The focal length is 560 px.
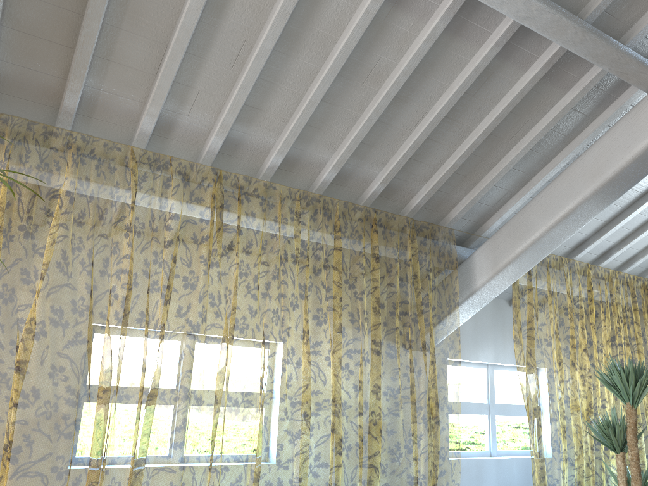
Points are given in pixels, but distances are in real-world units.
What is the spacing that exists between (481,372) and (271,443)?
389cm

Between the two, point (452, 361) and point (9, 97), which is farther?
point (452, 361)

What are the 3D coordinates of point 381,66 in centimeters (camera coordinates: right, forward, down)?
(35, 340, -107)

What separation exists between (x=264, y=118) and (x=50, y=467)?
6.47m

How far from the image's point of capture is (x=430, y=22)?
3.20 metres

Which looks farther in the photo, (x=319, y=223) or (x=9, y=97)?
(x=319, y=223)

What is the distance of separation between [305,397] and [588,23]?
1079cm

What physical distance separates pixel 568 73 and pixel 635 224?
2.36 meters

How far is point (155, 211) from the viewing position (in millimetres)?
8673

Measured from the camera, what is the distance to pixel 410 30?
3241mm

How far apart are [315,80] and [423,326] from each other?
36.1 ft

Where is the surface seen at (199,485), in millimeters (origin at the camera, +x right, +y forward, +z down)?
(-1756, 7886, 3401)

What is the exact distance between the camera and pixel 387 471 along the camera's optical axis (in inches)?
338

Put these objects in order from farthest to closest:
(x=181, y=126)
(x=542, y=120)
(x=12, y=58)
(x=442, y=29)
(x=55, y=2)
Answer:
(x=542, y=120) → (x=181, y=126) → (x=442, y=29) → (x=12, y=58) → (x=55, y=2)

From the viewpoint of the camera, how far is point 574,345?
15084 millimetres

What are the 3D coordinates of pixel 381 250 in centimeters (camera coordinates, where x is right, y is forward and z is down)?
(98, 963, 12)

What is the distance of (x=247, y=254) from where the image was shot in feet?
30.8

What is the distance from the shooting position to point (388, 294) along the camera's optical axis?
9.75 metres

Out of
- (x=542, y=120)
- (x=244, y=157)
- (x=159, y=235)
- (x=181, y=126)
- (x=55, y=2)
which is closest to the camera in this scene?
(x=55, y=2)

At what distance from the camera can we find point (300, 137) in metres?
3.71

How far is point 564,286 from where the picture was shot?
10.9 metres

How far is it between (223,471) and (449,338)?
437cm

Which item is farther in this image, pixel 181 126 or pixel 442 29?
pixel 181 126
